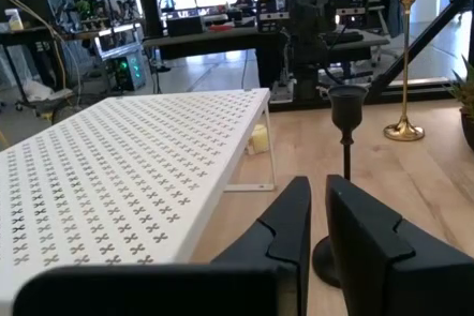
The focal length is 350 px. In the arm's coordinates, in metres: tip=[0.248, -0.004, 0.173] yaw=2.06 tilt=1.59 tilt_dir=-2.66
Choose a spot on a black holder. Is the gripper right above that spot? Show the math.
Black holder: at (346, 95)
Going straight down, the gripper lands at: (322, 310)
Error right in the image: about 0.038 m
Error up in the image: about 0.156 m
Image right, in the arm's axes = (cos(yaw), sin(yaw)) = (cos(2.06), sin(2.06)) = (-0.470, 0.883)
Image up, in the arm's axes = (-sin(yaw), cos(yaw)) = (-0.883, -0.470)
Move = error right * image right + error up * image up = 0.038 * (-0.470, 0.883) + 0.156 * (-0.883, -0.470) = (-0.156, -0.040) m
Goal = tip + move = (0.248, -0.004) + (-0.156, -0.040) = (0.092, -0.044) m
Distance to move = sqrt((-0.156)^2 + (-0.040)^2) = 0.161 m
Lined up (within 0.02 m)? 0.161 >= 0.02, so no
